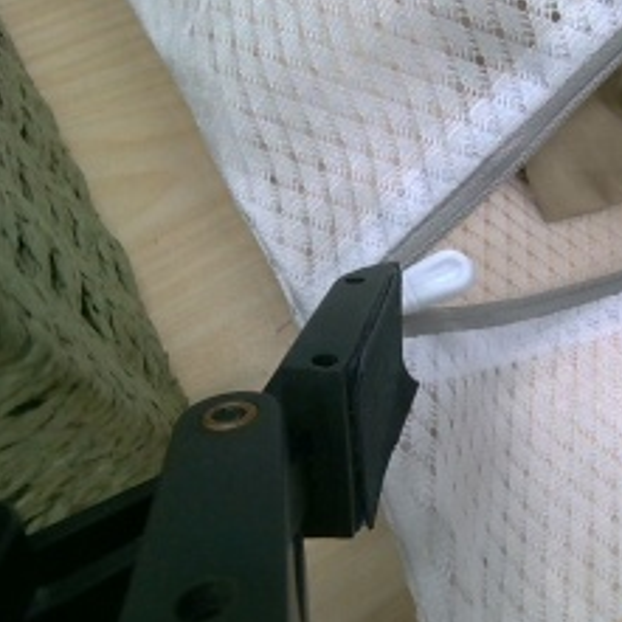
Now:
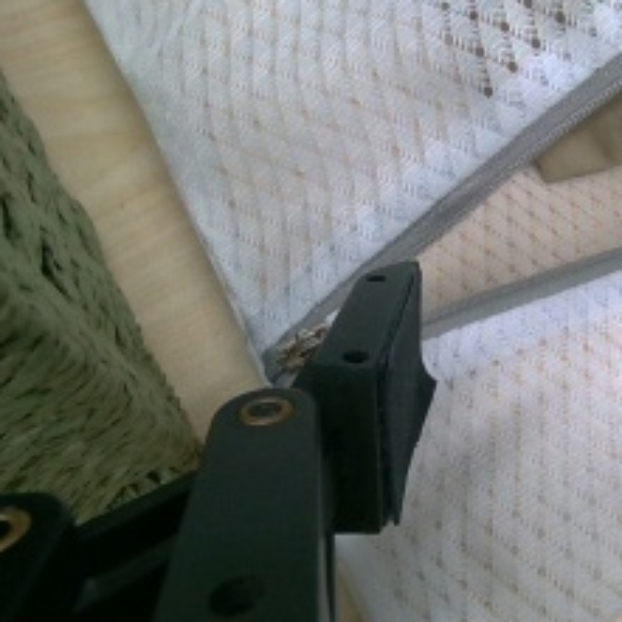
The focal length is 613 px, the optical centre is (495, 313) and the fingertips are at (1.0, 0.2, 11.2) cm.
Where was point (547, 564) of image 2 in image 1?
[570, 573]
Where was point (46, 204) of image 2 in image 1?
[88, 247]
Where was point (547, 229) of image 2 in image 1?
[545, 268]
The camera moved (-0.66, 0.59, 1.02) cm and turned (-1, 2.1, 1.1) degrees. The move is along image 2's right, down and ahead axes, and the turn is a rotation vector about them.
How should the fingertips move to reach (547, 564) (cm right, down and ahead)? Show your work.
Same point in image 1: (570, 573)
Lens distortion: small
Without the rotation = (570, 573) rotated by (1, -2.1, -1.1) degrees = (552, 558)
Shift in y = 558 - 564 = -6 px, too small to triangulate
Depth by eye: about 13.1 cm
Right of the camera = (x - centre x) * depth / focal length = (547 - 495) * 13.1 / 613 = 1.1 cm
Down from the camera = (y - centre y) * depth / focal length = (564 - 313) * 13.1 / 613 = 5.4 cm
Offset = (right, down, depth) - fingertips = (1.1, 5.4, 13.1) - (1.0, 0.2, 11.2) = (0.1, 5.2, 1.9) cm
Is that point where the fingertips would close? no
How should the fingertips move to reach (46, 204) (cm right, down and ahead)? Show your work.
Same point in image 1: (88, 247)
Lens distortion: small
Without the rotation = (88, 247) rotated by (1, -2.1, -1.1) degrees = (53, 243)
Shift in y = 243 - 204 = 39 px
Pixels from centre = 243 - 313 = -70 px
Depth = (focal length * move down - pixels from centre * move ahead) / shift = (613 * 0.59 - (-70) * 1.02) / 39 = (361.67 - (-71.4)) / 39 = 433.07 / 39 = 11.1 cm
Right of the camera = (x - centre x) * depth / focal length = (46 - 495) * 11.1 / 613 = -8.1 cm
Down from the camera = (y - centre y) * depth / focal length = (204 - 313) * 11.1 / 613 = -2.0 cm
Offset = (right, down, depth) - fingertips = (-8.1, -2.0, 11.1) - (1.0, 0.2, 11.2) = (-9.1, -2.2, -0.1) cm
Is that point where the fingertips would close? no
